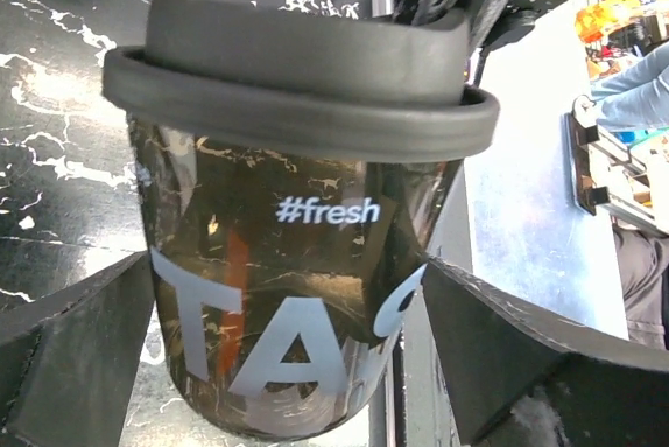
**Question:** Report fingertip-to-cup at 300,140 range. Report lengths in millimetres. A rough figure will do. Reply in plain English.
**Answer:** 84 mm away.

**Question:** Estimate depth: the grey lid at 291,82. Report lengths in millimetres. A rough figure will do. Reply in plain English.
**Answer:** Approximately 75 mm.

